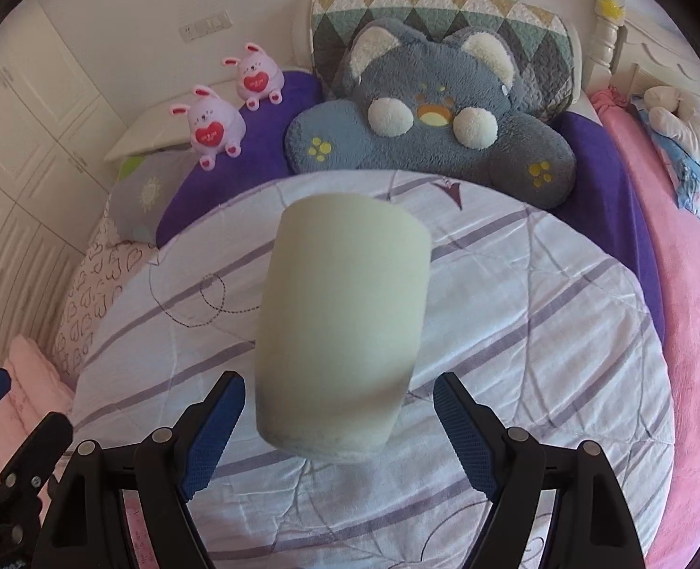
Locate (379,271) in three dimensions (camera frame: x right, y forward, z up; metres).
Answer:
(0.011, 0.112, 0.005)

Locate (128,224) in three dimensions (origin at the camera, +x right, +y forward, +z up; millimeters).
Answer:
(-780, 798, 226)

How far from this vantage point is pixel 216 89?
2.978ft

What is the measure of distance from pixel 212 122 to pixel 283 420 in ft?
1.736

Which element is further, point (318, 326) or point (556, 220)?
point (556, 220)

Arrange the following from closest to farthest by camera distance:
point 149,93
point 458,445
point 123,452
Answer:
point 123,452 < point 458,445 < point 149,93

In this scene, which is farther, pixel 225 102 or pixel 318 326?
pixel 225 102

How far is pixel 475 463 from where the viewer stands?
0.231 ft

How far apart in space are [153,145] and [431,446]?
122.1cm

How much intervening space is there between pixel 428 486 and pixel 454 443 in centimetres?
6.1

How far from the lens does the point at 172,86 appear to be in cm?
94.8

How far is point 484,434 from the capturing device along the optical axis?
7.1cm

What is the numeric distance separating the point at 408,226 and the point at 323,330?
0.184 ft

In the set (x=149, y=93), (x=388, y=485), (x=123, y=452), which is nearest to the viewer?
(x=123, y=452)

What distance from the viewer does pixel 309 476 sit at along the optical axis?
0.441 ft

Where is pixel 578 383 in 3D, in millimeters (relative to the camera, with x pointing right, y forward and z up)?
(140, 128, -57)

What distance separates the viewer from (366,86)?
531mm

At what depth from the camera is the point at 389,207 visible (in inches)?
4.62

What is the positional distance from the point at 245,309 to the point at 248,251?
0.045m

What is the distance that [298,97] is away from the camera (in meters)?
0.581

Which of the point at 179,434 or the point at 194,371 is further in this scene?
the point at 194,371

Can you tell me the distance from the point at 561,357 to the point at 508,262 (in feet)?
0.230

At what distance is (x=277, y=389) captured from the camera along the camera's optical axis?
0.105m
